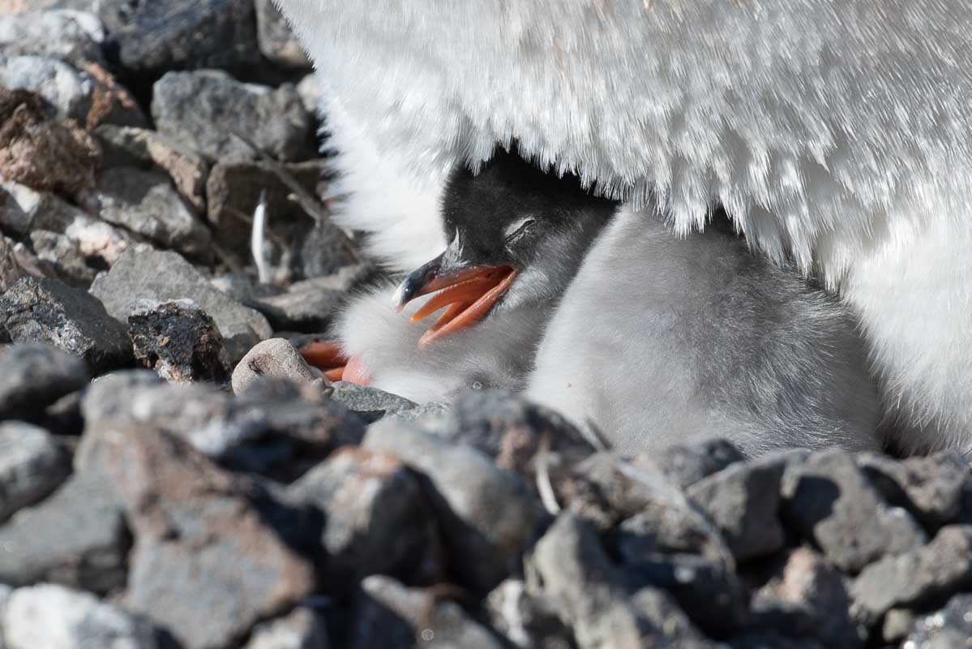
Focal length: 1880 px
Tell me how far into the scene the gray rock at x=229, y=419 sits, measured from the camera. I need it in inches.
18.5

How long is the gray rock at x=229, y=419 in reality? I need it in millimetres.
70

